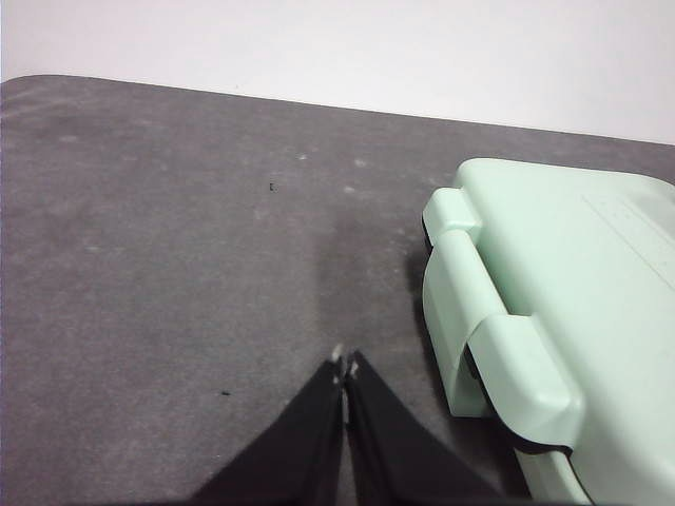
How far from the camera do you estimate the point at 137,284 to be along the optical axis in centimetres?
31.9

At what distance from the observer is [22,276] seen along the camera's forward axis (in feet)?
1.02

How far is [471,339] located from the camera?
22.1 cm

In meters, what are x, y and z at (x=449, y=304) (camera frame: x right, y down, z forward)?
(0.056, 0.027, 0.256)

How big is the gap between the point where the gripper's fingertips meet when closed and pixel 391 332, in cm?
19.3

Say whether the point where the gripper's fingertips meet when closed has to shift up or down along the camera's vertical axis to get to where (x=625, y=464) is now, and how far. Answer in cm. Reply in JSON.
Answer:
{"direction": "down", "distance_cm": 4.0}

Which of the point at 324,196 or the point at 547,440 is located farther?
the point at 324,196

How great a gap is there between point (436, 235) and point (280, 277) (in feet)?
0.39

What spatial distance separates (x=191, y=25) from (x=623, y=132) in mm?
647

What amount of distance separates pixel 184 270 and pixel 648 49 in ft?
2.30

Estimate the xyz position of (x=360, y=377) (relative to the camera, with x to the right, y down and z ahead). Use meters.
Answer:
(0.003, 0.027, 0.104)

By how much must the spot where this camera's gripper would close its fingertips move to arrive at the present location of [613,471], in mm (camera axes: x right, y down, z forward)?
(90, 44, 39)

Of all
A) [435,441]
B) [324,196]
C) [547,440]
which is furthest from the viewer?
[324,196]

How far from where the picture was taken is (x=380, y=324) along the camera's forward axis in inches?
12.53

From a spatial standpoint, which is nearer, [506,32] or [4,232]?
[4,232]

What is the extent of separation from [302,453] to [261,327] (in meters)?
0.23

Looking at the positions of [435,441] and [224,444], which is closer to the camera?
[435,441]

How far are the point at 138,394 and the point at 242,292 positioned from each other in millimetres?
98

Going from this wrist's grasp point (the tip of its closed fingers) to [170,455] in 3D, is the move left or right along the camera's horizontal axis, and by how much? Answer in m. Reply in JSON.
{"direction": "left", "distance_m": 0.082}

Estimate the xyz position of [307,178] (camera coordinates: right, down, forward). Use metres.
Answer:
(-0.039, -0.077, 0.489)

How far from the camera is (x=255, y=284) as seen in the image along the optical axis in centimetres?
33.6

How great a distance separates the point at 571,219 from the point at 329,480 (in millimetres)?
228

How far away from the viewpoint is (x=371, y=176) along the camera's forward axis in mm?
512

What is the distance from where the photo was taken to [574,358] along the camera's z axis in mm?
185

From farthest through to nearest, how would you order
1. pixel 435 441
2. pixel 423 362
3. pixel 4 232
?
pixel 4 232 > pixel 423 362 > pixel 435 441

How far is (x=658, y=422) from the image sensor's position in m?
0.16

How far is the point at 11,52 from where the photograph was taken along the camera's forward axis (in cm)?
62.4
